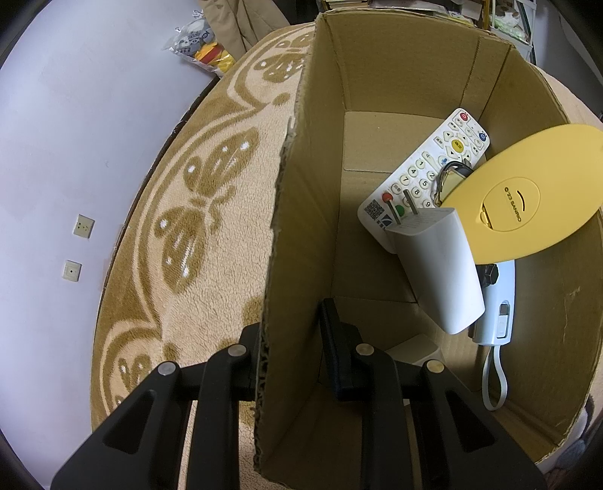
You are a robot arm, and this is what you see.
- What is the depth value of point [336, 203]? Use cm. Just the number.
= 15.7
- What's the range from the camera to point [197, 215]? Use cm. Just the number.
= 22.8
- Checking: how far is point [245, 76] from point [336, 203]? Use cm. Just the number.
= 29.9
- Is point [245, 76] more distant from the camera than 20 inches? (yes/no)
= No
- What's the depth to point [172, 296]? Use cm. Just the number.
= 21.0
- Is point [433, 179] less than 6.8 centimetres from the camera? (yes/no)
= No
